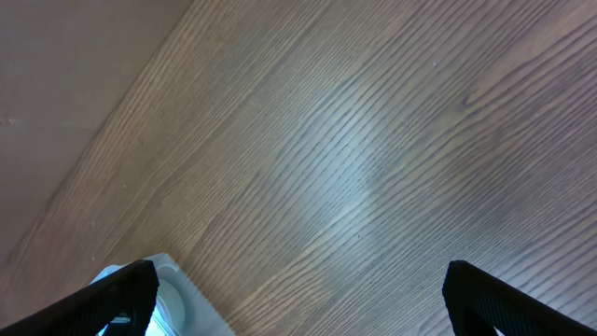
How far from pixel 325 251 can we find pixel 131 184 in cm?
33.5

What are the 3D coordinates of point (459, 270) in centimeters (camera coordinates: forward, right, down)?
(8.7, 4.7, 3.0)

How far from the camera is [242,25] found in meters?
0.424

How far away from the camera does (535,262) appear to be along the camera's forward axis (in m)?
0.330

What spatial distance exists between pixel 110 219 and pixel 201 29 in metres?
0.349

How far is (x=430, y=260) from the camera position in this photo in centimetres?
36.3

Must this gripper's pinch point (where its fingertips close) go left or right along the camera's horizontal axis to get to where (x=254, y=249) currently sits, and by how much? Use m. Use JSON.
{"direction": "left", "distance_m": 0.059}

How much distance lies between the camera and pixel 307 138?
40.3 centimetres

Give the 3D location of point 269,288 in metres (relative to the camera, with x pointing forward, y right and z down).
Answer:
(0.429, -0.038, 0.173)

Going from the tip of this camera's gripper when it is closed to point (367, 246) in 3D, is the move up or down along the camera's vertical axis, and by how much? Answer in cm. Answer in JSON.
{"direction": "down", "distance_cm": 6.7}

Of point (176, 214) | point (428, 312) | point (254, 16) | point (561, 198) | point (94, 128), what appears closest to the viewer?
point (561, 198)

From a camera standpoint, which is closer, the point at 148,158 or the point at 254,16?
the point at 254,16

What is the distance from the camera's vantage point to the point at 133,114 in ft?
1.602

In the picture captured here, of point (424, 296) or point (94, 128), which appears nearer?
point (424, 296)

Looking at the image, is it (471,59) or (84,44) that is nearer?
(471,59)

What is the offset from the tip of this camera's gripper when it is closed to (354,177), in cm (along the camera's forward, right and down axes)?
(29.2, 7.4, -2.1)

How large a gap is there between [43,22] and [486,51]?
19.56 inches

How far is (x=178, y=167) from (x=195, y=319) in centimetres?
23.8

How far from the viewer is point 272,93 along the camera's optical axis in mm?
415

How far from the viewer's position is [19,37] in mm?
331

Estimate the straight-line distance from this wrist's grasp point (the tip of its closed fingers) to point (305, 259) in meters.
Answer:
0.329

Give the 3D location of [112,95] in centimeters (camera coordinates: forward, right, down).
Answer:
(47.7, -29.1, -11.3)

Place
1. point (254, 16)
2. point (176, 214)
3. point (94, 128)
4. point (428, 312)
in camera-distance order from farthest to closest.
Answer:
point (94, 128) > point (176, 214) > point (254, 16) > point (428, 312)

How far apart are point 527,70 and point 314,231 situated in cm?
30.6

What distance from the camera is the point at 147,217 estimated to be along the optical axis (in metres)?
0.488

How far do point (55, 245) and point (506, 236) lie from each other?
0.720 meters

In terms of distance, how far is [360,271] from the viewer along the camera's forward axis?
1.276 ft
